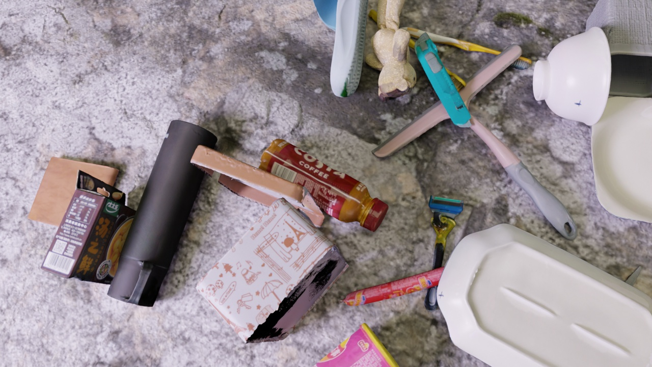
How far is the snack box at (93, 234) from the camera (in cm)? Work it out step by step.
Opposite edges: (103, 181), (65, 277)
Actual size parallel to the image plane ~ 13.4 cm
Size in the image = sqrt((103 - 65)**2 + (277 - 181)**2) = 103 px
Focal length ~ 470 px
Distance = focal length * actual size / size in the image = 470 * 13.4 / 103 = 61.1 cm
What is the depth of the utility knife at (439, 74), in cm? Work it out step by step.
Opposite edges: (419, 36), (465, 127)
Actual size parallel to the image plane ~ 13.5 cm
Size in the image = sqrt((465 - 419)**2 + (127 - 36)**2) = 102 px
Distance = focal length * actual size / size in the image = 470 * 13.5 / 102 = 62.2 cm
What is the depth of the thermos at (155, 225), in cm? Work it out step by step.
Opposite edges: (195, 125), (128, 303)
Actual size parallel to the image plane ~ 25.1 cm
Size in the image = sqrt((195 - 128)**2 + (303 - 125)**2) = 190 px
Distance = focal length * actual size / size in the image = 470 * 25.1 / 190 = 62.1 cm
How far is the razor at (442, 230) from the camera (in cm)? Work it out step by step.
Opposite edges: (440, 197), (435, 309)
Actual size parallel to the image plane ~ 14.1 cm
Size in the image = sqrt((440 - 435)**2 + (309 - 197)**2) = 112 px
Distance = focal length * actual size / size in the image = 470 * 14.1 / 112 = 59.2 cm
